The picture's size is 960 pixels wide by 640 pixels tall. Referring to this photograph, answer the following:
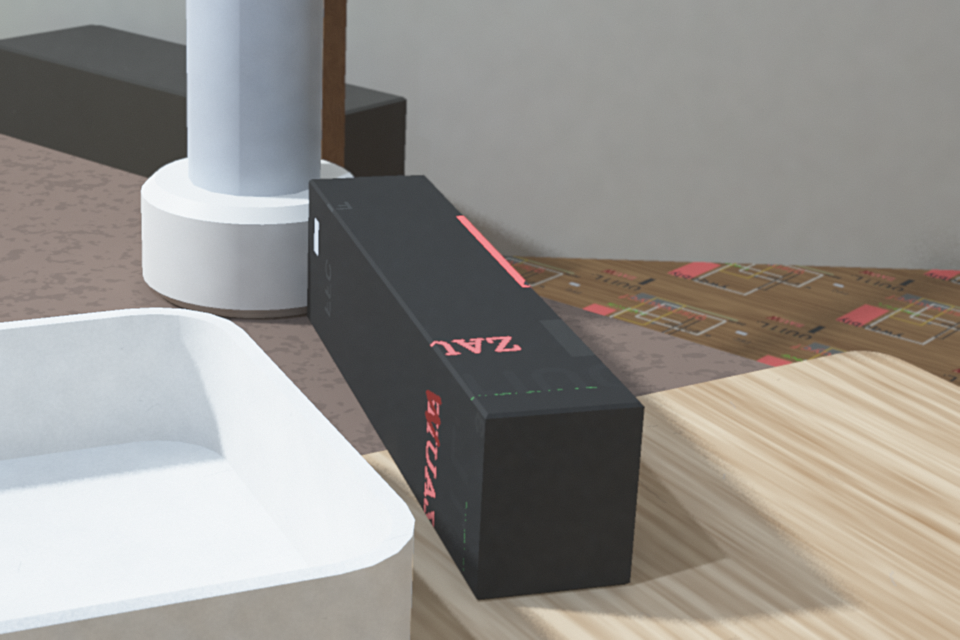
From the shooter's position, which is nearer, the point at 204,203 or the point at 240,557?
the point at 240,557

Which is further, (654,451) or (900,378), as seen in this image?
(900,378)

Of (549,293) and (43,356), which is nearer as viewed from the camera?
(43,356)

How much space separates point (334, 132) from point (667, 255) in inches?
46.99

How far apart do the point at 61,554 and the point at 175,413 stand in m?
0.065

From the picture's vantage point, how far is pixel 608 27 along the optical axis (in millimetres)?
2981

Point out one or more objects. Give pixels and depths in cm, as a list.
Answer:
- box [475, 389]: 40.2 cm

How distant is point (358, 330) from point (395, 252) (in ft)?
0.083

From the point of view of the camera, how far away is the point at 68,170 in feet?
2.306

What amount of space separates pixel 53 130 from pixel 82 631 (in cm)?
251.5

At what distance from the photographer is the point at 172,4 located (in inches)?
115.88

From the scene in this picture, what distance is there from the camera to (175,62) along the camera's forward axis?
272.7 centimetres

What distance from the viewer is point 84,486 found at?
1.450 feet

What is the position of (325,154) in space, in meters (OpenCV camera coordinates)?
(-0.168, -0.180, 2.025)

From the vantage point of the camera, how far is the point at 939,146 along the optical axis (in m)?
3.069

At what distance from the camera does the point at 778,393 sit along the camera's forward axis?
525 millimetres

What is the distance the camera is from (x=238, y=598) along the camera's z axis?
0.329 m

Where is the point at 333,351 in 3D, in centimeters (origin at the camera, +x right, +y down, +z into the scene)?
(-4.2, 0.9, 53.0)
